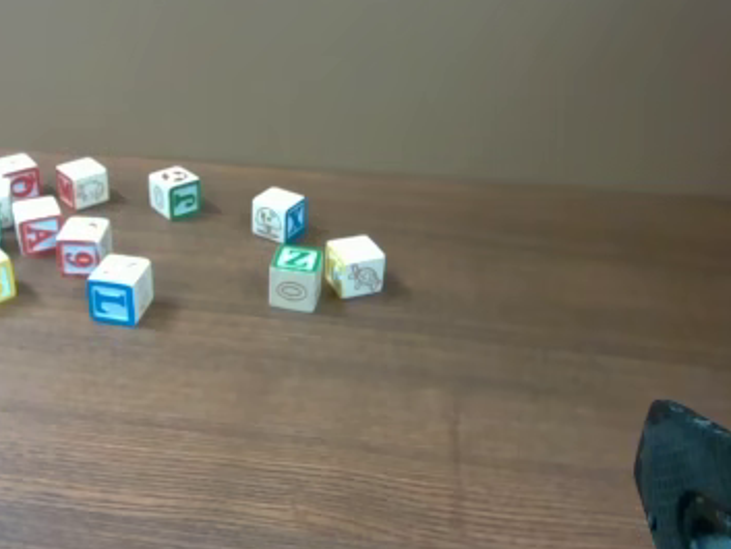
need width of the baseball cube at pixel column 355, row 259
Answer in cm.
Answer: I'd say 3.9 centimetres.
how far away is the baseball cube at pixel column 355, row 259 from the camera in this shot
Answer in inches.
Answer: Roughly 17.5 inches from the viewpoint.
